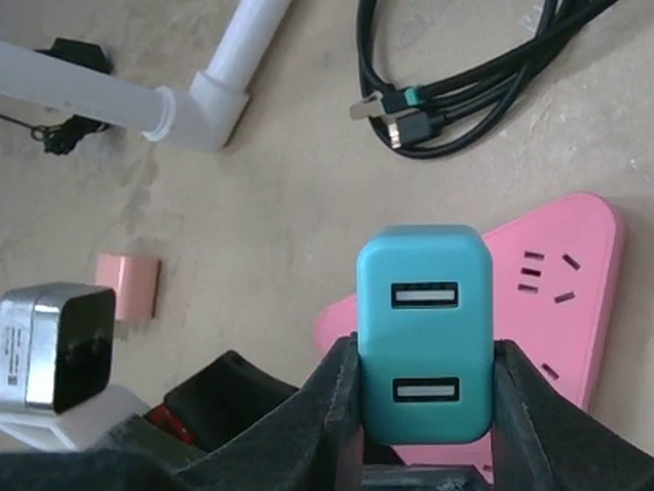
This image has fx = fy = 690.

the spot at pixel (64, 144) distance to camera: 0.515 m
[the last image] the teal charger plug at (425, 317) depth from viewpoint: 0.126 m
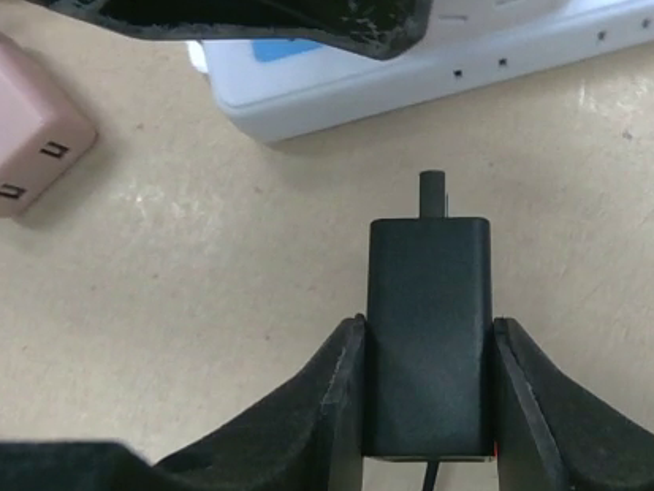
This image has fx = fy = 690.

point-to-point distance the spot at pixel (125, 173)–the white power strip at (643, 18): 0.161 m
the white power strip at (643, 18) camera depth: 0.174 m
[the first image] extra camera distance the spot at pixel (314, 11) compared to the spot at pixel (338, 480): 0.322 m
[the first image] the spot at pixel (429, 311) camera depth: 0.126 m
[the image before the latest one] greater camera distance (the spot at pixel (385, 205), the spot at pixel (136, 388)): the spot at pixel (136, 388)
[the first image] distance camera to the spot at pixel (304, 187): 0.399 m
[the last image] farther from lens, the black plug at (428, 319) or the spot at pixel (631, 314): the spot at pixel (631, 314)
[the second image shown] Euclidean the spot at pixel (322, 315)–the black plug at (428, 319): 0.077 m
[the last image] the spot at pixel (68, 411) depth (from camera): 0.222 m
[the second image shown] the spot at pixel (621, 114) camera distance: 0.196 m
